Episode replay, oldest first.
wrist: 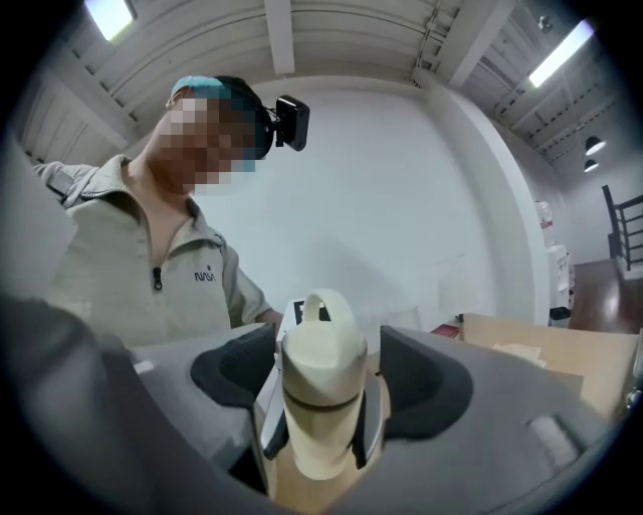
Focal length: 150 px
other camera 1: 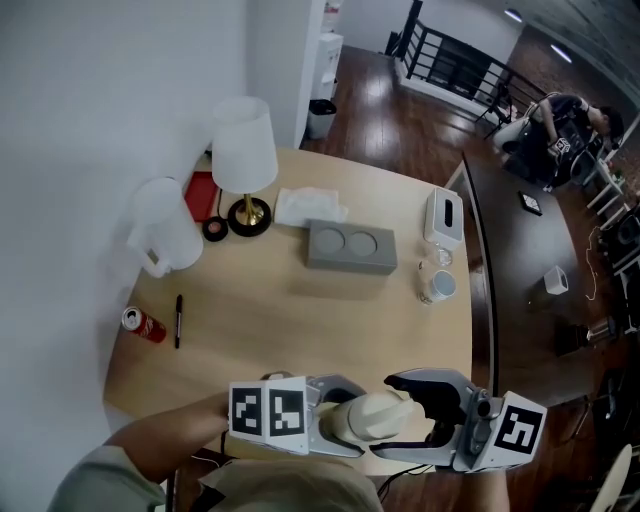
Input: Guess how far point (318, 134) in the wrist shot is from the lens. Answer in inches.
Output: 29.3 inches
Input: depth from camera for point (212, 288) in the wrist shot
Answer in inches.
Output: 8.5 inches
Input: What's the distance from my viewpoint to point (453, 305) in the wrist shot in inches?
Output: 14.3 inches
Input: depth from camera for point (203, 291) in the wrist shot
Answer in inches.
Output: 7.7 inches
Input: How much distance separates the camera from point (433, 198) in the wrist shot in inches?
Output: 28.6 inches
